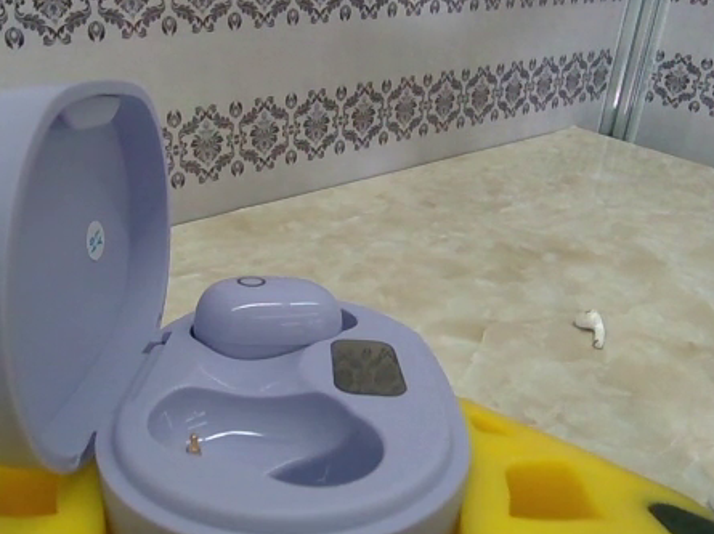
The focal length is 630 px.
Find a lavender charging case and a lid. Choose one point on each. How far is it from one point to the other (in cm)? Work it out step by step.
Lavender charging case: pixel (312, 464), depth: about 6.9 cm
Lid: pixel (40, 286), depth: about 7.1 cm
Difference in the image plane: about 3.6 cm
Depth difference = 7.1 - 6.9 = 0.2 cm
Total distance = sqrt(difference in the image plane^2 + depth difference^2) = sqrt(3.6^2 + 0.2^2) = 3.6 cm
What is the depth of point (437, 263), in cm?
51.4
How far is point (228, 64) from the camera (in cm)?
54.6
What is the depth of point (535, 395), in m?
0.37
